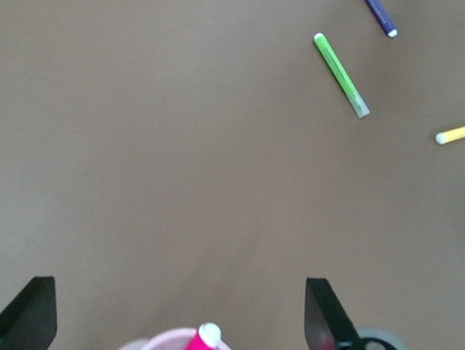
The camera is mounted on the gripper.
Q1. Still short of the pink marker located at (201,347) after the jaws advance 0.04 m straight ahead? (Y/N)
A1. Y

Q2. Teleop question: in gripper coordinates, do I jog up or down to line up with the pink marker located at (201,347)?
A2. down

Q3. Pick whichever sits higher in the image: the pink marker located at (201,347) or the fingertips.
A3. the fingertips

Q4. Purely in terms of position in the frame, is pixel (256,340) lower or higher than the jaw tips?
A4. lower

